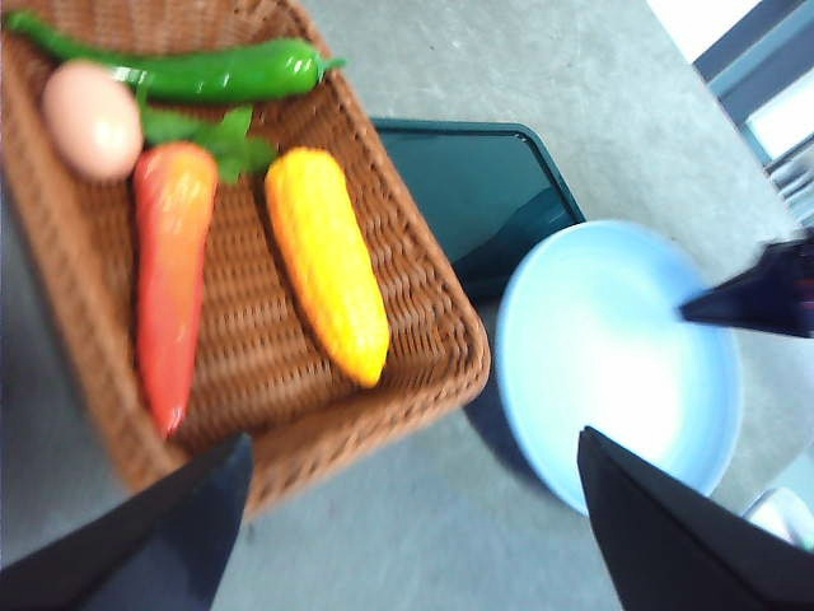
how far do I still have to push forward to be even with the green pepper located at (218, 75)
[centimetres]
26.5 centimetres.
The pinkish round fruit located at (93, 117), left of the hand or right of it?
Left.
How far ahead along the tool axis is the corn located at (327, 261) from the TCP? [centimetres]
19.7 centimetres.
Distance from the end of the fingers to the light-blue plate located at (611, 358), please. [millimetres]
341 millimetres.
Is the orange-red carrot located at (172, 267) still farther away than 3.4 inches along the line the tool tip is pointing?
Yep.
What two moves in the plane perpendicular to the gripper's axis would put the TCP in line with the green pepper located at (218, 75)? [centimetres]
11.9 centimetres left and 7.9 centimetres up.
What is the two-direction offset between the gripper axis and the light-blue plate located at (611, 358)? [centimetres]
14.4 centimetres right and 11.7 centimetres down.
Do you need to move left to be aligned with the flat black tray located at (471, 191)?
Nope.
